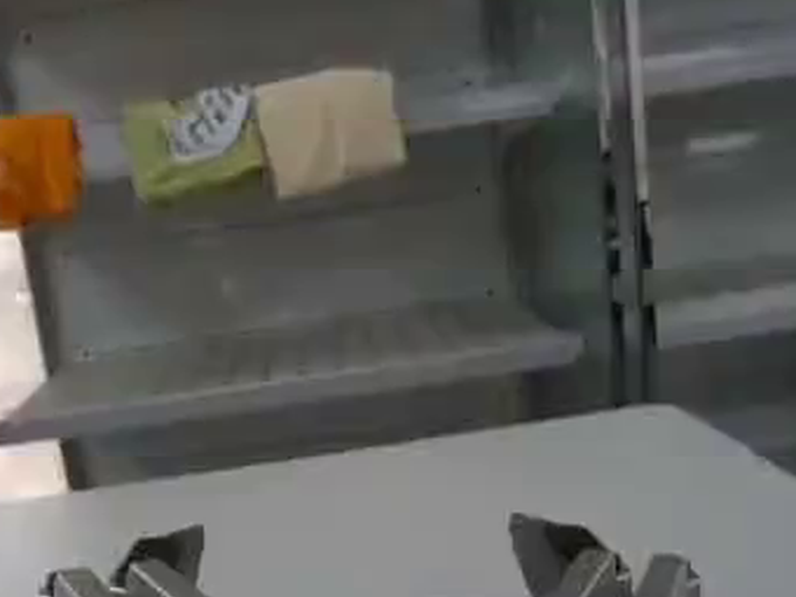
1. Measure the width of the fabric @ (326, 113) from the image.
0.186 meters.
